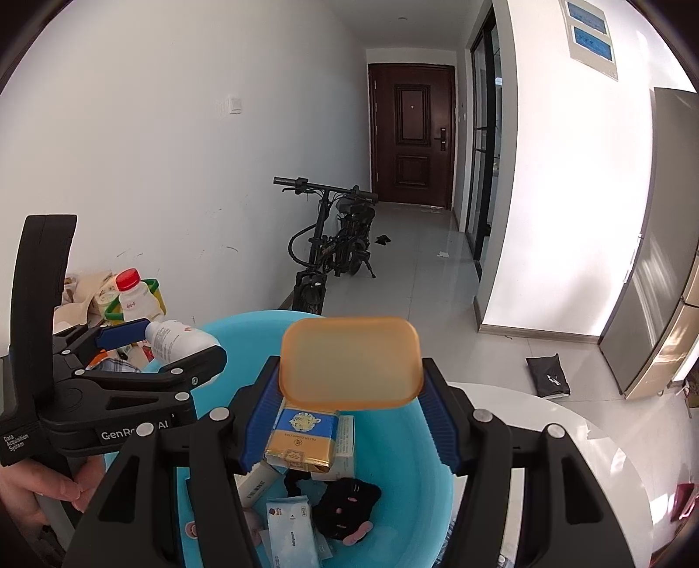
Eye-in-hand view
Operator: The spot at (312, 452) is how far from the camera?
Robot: Approx. 7.4 inches.
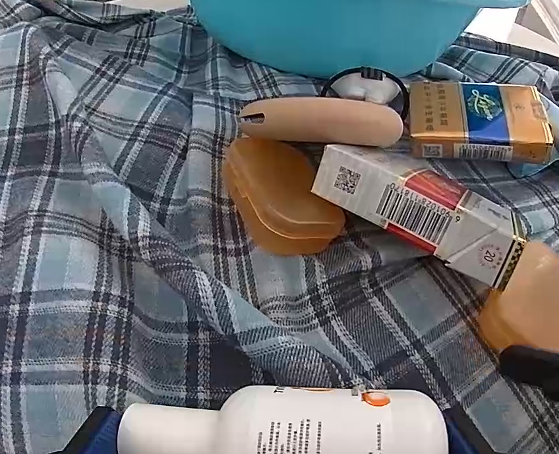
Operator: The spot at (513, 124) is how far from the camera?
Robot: Approx. 7.9 inches.
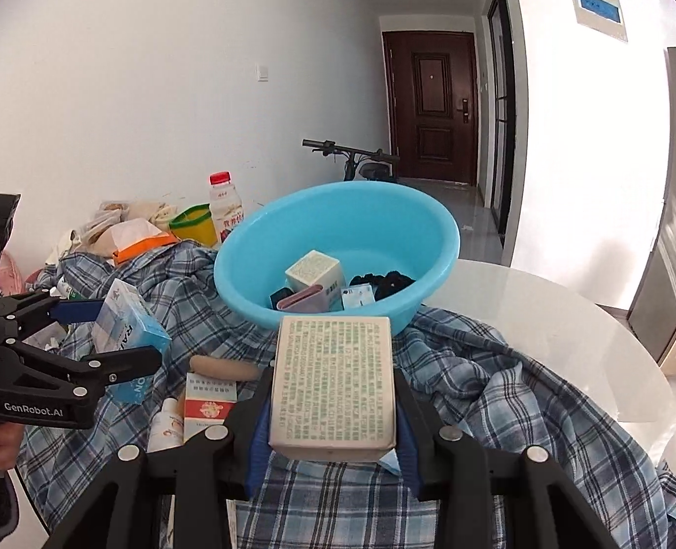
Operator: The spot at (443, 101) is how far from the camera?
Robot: Approx. 130.8 inches.
